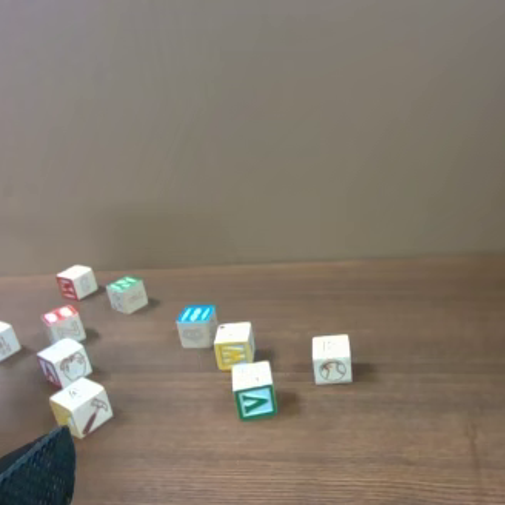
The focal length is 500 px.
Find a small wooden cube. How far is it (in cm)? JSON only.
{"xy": [79, 405], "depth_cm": 36.7}
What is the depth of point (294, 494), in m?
0.310
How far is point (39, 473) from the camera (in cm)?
8.3
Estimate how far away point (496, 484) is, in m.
0.303
